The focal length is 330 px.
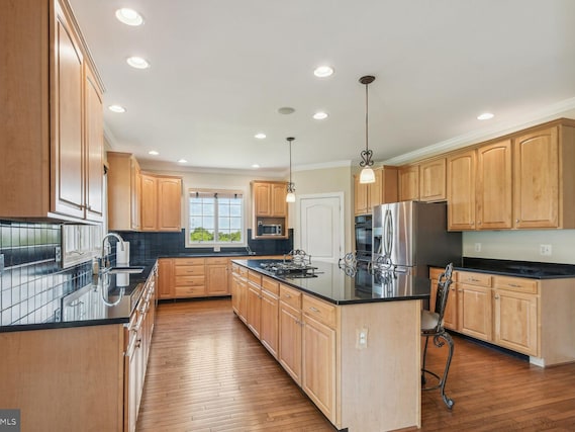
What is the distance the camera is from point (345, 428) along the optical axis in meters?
2.06

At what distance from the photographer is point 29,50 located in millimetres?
1345

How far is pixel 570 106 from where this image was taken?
350 cm

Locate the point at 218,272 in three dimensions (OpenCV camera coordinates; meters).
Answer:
(-1.35, 1.10, 6.30)

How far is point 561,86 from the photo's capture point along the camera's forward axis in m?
3.10

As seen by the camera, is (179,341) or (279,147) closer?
(179,341)

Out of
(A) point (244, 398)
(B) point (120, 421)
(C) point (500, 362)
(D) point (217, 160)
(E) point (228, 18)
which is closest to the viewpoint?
(B) point (120, 421)

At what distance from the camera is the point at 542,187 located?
345 cm

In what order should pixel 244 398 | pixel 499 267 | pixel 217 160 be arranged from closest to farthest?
pixel 244 398 → pixel 499 267 → pixel 217 160

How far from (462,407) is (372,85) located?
2698 millimetres

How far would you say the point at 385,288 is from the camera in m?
2.43

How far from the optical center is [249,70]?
8.67 feet

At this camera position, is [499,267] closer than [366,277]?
No

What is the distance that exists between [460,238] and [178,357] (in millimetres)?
4012

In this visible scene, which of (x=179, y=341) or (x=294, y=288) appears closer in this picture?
(x=294, y=288)

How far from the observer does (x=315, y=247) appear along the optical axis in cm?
649

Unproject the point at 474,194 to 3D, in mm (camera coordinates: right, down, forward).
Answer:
(2324, -265, 4167)

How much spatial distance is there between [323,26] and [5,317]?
7.98ft

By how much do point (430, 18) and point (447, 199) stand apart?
302 centimetres

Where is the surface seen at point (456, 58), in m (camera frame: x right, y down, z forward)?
(1.27, -1.19, 2.52)

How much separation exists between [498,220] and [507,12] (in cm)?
250

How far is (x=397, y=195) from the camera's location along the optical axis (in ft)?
18.4

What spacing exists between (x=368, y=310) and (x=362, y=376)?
42 centimetres
